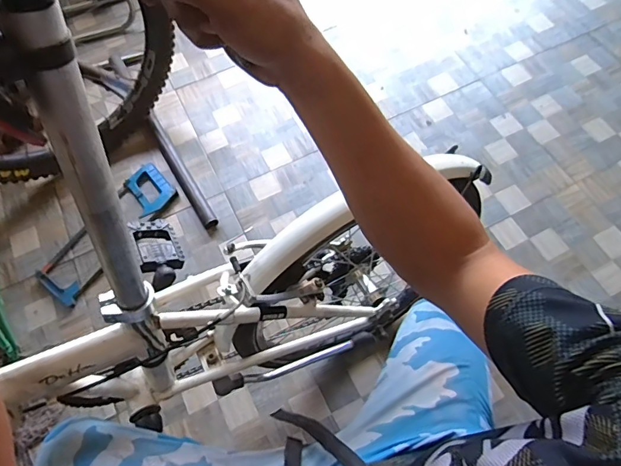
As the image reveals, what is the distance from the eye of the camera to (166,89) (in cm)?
128.1

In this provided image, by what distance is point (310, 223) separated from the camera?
56.6 cm

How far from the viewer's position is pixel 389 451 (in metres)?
0.570

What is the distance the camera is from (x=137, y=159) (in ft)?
3.895

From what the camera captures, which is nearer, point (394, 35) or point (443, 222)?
point (443, 222)

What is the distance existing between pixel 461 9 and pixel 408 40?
0.664 ft

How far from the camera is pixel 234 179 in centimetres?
114.9

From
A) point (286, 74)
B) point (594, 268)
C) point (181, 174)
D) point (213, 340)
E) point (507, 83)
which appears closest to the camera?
point (286, 74)

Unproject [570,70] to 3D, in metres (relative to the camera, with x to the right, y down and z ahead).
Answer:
(0.729, -0.455, 1.249)

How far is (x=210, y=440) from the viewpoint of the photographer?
882 millimetres

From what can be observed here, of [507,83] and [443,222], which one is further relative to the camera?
[507,83]

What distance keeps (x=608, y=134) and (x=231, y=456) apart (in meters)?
1.179

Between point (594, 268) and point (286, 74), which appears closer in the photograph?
point (286, 74)

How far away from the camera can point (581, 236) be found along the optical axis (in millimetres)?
1029

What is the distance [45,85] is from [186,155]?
92.4 cm

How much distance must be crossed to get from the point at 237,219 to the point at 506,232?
64.5 cm

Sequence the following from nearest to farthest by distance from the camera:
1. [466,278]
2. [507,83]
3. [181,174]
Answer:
[466,278] < [181,174] < [507,83]

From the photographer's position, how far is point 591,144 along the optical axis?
1.143m

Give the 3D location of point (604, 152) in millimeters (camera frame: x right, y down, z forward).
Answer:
(745, -205, 1133)

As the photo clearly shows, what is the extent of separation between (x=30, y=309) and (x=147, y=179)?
15.82 inches

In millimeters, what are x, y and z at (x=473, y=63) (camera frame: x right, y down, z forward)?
(468, -488, 1284)

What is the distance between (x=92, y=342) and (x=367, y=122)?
1.325ft

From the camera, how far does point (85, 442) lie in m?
0.546
